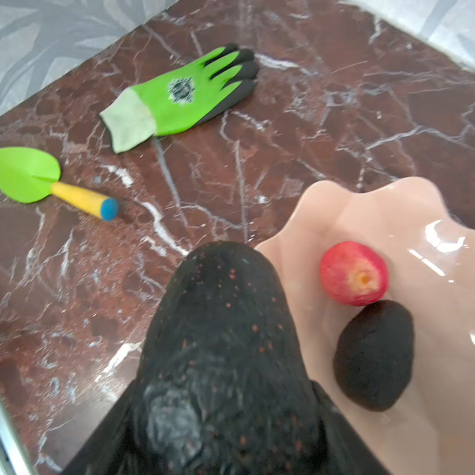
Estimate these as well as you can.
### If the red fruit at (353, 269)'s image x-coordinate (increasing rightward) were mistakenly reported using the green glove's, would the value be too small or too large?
Too small

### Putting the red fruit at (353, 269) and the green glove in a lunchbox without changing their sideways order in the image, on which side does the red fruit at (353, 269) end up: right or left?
Right

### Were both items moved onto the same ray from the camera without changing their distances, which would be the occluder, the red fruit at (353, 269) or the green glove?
The red fruit

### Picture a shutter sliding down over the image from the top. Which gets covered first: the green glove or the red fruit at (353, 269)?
The green glove

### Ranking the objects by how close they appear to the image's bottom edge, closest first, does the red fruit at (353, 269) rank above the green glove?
Yes

